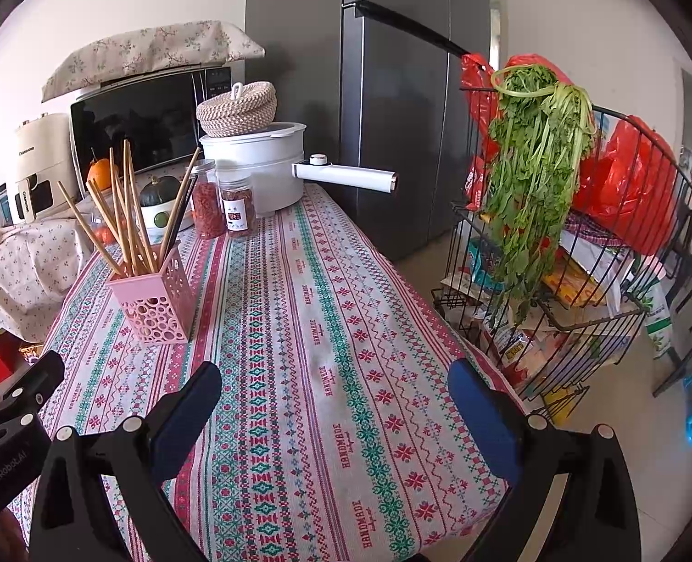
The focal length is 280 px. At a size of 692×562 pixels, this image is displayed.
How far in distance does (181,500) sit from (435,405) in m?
0.24

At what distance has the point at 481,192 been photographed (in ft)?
1.14

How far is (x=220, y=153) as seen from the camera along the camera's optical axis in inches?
18.56

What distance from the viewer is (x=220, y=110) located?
0.41 m

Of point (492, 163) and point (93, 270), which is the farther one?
point (93, 270)

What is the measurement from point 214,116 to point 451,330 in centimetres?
52.6

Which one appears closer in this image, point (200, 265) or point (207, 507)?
point (207, 507)

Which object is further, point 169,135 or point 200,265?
point 169,135

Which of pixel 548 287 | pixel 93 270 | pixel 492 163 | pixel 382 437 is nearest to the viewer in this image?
pixel 382 437

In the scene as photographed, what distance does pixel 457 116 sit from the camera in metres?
0.86

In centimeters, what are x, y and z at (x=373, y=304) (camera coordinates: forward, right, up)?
(35.9, 3.5, -3.0)

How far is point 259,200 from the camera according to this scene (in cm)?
53.5

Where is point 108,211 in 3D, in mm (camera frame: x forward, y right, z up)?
(250, -291, 88)

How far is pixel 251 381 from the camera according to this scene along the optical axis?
0.854ft

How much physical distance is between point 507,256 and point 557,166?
9.9cm

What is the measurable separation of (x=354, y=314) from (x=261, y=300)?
0.12m

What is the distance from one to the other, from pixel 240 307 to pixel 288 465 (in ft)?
0.72

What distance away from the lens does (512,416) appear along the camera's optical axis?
65mm

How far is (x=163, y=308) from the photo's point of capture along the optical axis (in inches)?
10.16

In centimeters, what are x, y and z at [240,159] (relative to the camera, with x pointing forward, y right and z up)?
(47.7, -19.9, 23.2)

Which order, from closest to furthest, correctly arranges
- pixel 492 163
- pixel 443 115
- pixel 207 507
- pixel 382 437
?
pixel 207 507, pixel 382 437, pixel 492 163, pixel 443 115

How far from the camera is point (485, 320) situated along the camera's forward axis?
353 mm

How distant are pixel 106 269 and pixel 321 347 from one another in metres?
0.46
